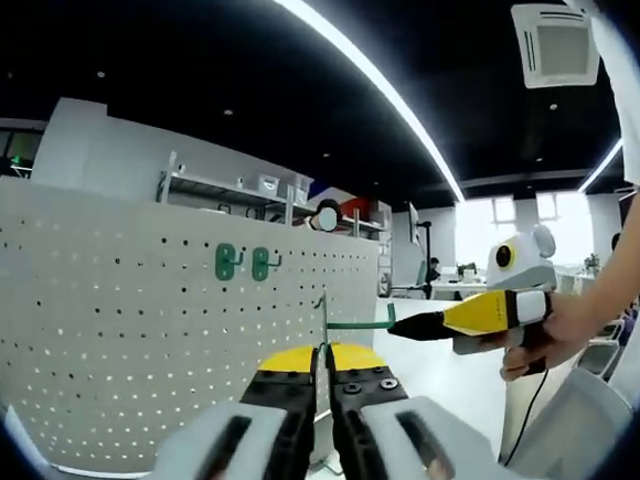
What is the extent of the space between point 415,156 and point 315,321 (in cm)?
378.7

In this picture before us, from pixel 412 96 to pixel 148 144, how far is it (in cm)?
309.8

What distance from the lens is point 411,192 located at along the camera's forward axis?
15.953 ft

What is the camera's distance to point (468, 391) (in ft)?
1.302

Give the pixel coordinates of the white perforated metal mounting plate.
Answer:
[127,341]

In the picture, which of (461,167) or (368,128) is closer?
(368,128)

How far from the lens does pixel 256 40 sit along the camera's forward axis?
1384 mm

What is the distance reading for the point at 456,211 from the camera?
5.043 meters

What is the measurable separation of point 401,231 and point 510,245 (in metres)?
5.461

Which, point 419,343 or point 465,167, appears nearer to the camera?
point 419,343

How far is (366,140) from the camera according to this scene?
309.6 centimetres

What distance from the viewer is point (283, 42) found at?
1.451 meters

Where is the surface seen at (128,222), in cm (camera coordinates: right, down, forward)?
(-19.2, -1.7, 17.6)

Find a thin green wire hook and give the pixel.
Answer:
(361,326)

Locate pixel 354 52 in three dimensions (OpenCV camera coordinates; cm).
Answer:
(27.5, -146.1, 137.2)

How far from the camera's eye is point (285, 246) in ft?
1.092

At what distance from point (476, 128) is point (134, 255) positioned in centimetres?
374.2

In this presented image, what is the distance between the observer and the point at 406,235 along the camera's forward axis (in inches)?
207.26

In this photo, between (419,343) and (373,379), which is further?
(419,343)
